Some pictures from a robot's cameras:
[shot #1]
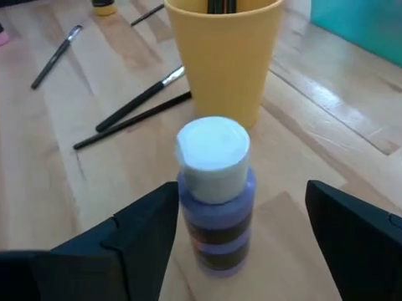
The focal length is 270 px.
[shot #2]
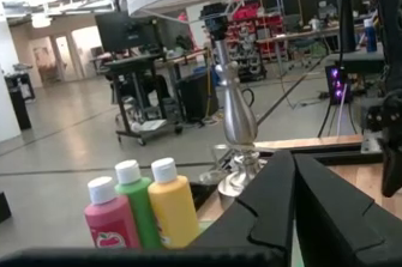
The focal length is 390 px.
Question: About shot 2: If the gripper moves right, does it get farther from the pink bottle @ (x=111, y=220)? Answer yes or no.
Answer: yes

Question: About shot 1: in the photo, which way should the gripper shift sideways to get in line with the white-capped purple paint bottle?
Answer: left

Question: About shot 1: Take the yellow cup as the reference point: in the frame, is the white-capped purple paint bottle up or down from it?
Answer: down

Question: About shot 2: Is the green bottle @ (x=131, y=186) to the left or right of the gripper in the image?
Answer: left

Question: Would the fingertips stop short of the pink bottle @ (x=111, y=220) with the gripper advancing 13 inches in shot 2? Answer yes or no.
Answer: no

